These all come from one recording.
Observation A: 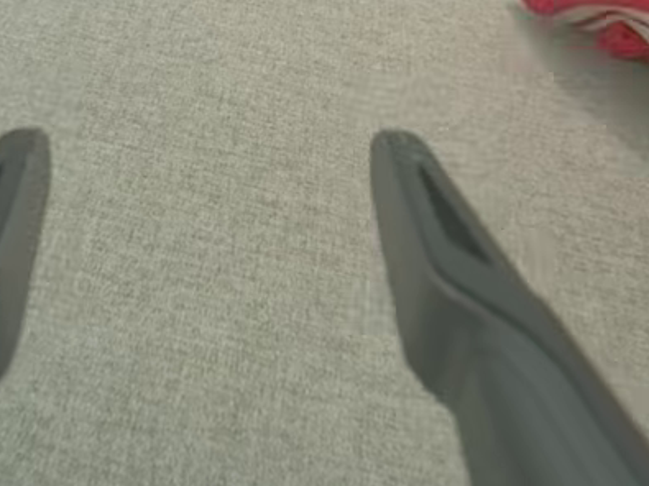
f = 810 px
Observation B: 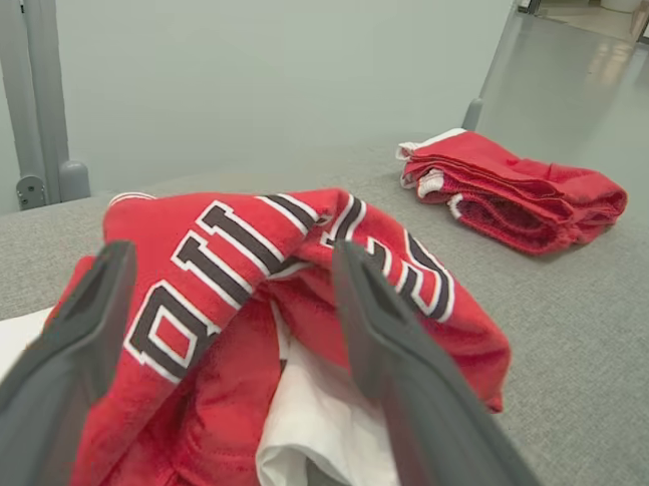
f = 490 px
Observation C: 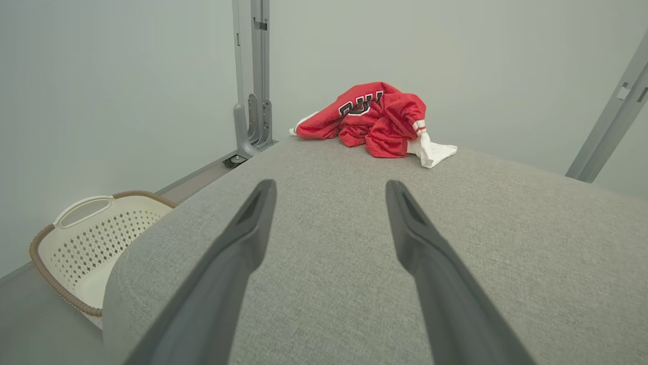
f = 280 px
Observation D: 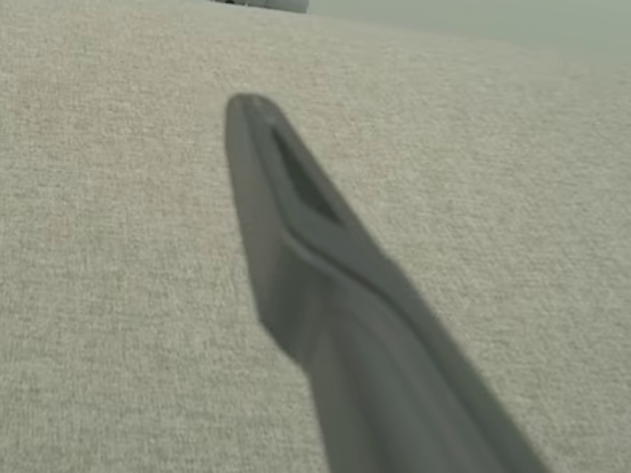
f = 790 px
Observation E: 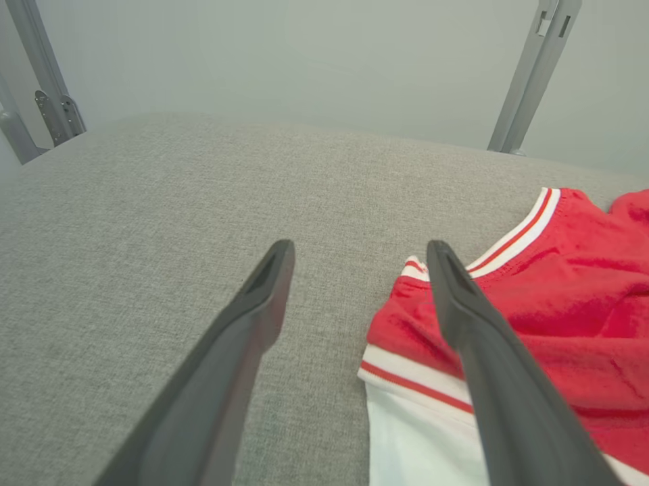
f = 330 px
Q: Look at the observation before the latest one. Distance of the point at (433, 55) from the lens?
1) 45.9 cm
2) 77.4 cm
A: 1)
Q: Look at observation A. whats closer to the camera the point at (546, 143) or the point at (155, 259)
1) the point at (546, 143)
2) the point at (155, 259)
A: 2)
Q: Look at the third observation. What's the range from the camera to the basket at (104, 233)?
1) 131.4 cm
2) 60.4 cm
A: 2)
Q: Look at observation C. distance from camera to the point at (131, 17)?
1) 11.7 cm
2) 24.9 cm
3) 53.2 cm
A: 3)
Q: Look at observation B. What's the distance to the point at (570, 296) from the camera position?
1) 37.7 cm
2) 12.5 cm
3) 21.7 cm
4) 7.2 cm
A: 1)
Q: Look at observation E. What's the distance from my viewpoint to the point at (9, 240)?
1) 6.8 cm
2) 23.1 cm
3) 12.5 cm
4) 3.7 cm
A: 2)
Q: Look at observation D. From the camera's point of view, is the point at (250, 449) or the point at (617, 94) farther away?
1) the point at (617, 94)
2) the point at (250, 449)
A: 1)
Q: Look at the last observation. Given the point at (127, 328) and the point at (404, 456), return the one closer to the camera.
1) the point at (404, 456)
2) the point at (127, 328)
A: 1)
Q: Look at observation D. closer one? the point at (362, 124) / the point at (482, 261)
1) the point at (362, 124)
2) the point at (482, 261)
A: 2)
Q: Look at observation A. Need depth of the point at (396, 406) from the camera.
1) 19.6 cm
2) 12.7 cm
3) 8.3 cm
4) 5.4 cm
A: 1)
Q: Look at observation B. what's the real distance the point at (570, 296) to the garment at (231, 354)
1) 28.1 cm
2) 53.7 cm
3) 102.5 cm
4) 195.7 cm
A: 1)
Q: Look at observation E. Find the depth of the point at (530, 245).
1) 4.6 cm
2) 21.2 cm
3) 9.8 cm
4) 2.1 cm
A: 2)
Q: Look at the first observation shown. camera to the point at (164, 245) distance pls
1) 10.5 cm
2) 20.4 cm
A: 2)
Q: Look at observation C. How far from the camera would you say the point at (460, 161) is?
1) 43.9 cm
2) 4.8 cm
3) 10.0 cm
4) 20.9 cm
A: 1)
